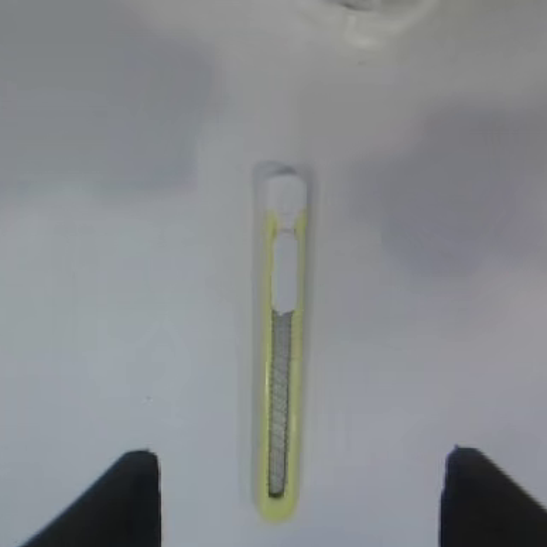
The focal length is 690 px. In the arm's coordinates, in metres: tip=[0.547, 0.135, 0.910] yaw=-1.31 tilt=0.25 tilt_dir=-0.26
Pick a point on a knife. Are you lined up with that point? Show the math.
Knife: pixel (281, 346)
Where the gripper would land: (250, 344)
Gap right in the picture ≈ 0.011 m
Gap up in the picture ≈ -0.001 m
Picture right, in the arm's axes = (cos(yaw), sin(yaw)) = (cos(-1.31), sin(-1.31)) = (0.258, -0.966)
Picture up, in the arm's axes = (-sin(yaw), cos(yaw)) = (0.966, 0.258)
Move = gap right × picture right + gap up × picture up = 0.011 × (0.258, -0.966) + (-0.001) × (0.966, 0.258) = (0.002, -0.011) m
New position = tip + move = (0.547, 0.135) + (0.002, -0.011) = (0.549, 0.124) m
Distance to move = √(0.002² + (-0.011)²) = 0.011 m
Lined up (within 0.02 m)? 0.011 < 0.02, so yes
